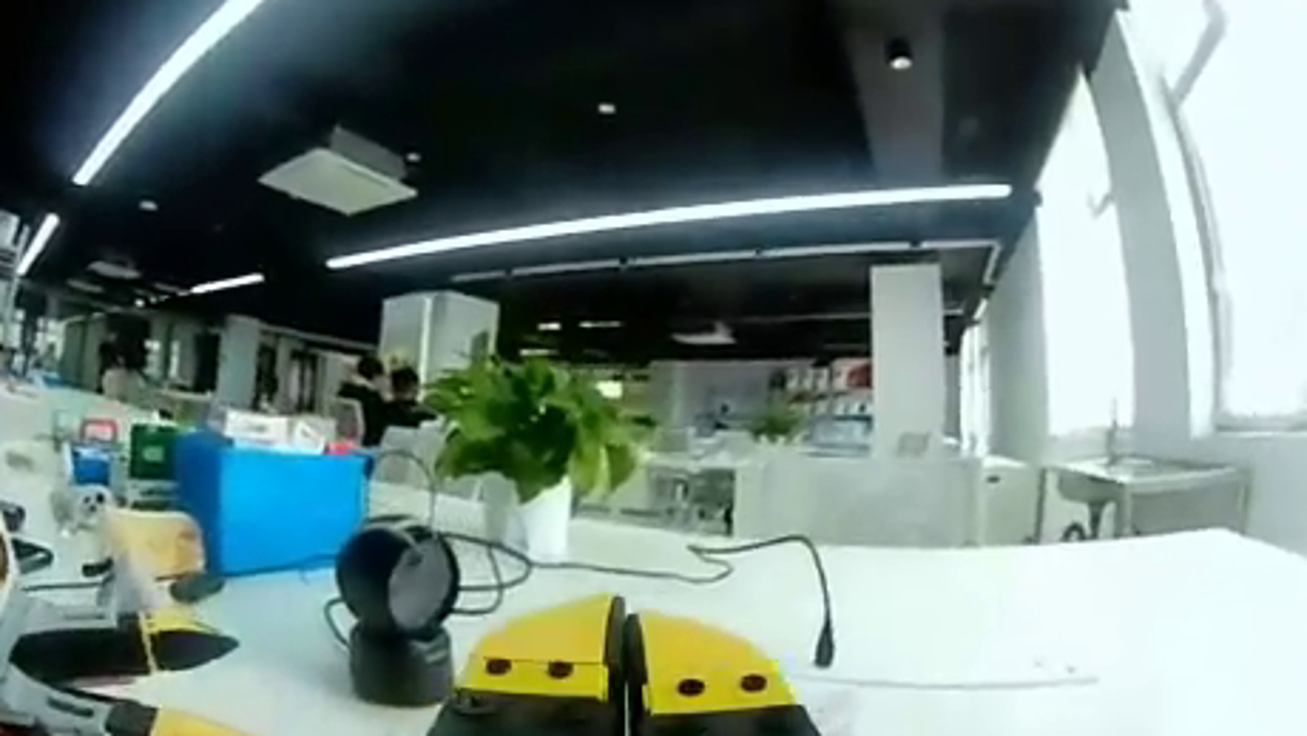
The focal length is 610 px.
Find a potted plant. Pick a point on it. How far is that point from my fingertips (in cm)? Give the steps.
Where the fingertips would meet: pixel (704, 563), depth ≈ 12.8 cm
Potted plant: pixel (535, 424), depth ≈ 85.7 cm
Ahead = object depth - fingertip depth = 85.7 - 12.8 = 72.9 cm
Right of the fingertips ≈ -18.4 cm
Down from the fingertips ≈ 10.1 cm
Straight-line distance = √(ahead² + right² + down²) = √(72.9² + (-18.4)² + 10.1²) = 75.9 cm
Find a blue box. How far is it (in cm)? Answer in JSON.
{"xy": [274, 510], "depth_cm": 56.9}
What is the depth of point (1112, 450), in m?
2.159
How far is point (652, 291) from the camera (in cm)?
545.4
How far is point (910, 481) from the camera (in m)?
1.056
